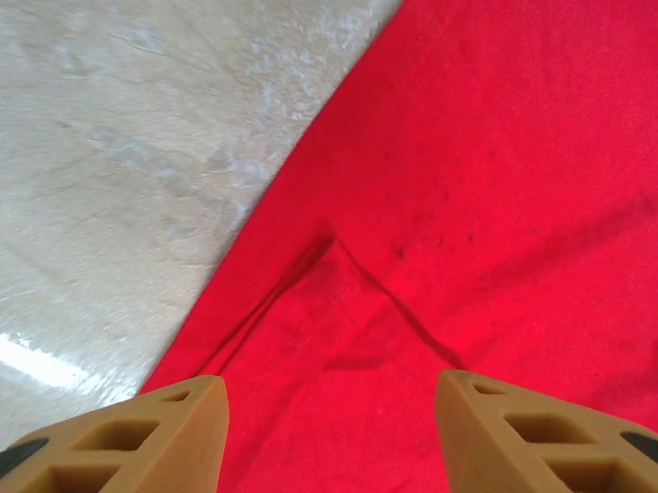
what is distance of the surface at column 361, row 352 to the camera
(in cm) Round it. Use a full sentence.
The camera is separated from the surface at column 361, row 352 by 17 centimeters.

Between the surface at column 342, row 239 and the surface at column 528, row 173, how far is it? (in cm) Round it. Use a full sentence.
Measured point to point, the surface at column 528, row 173 and the surface at column 342, row 239 are 9 centimeters apart.

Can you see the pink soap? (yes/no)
no

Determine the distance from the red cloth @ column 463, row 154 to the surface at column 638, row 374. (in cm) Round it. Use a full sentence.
The red cloth @ column 463, row 154 and the surface at column 638, row 374 sit about 17 centimeters from each other.

